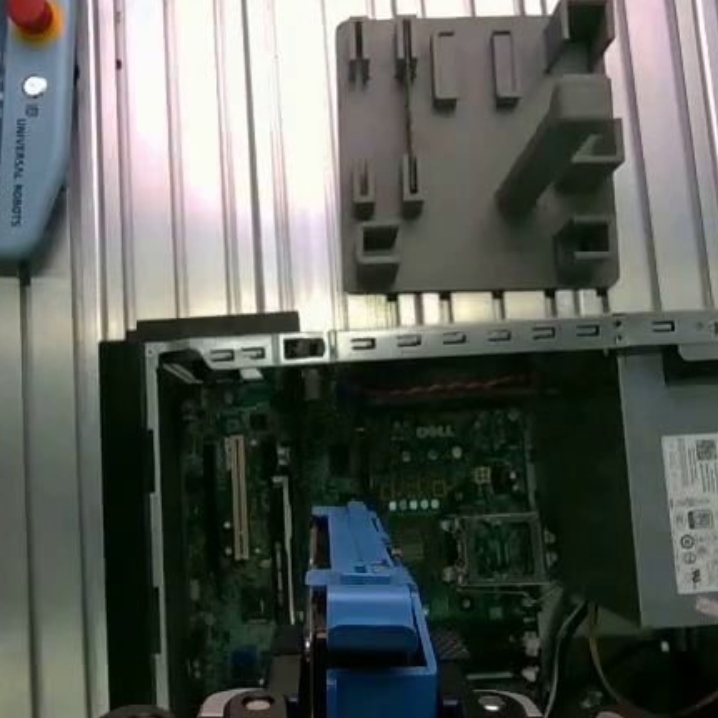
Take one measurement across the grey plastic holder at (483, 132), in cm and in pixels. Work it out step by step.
Real size ~ 20.2 cm
Opposite edges: (341, 150), (622, 142)
Size in the image = sqrt((622 - 341)**2 + (150 - 142)**2) = 281 px
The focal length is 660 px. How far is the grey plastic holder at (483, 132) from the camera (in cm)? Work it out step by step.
Distance from the camera = focal length * real size / size in the image = 660 * 20.2 / 281 = 47.4 cm
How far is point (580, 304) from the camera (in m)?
0.496
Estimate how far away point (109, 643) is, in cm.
30.9
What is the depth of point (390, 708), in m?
0.123
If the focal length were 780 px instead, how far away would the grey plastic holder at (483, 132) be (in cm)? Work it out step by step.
Distance from the camera = focal length * real size / size in the image = 780 * 20.2 / 281 = 56.1 cm
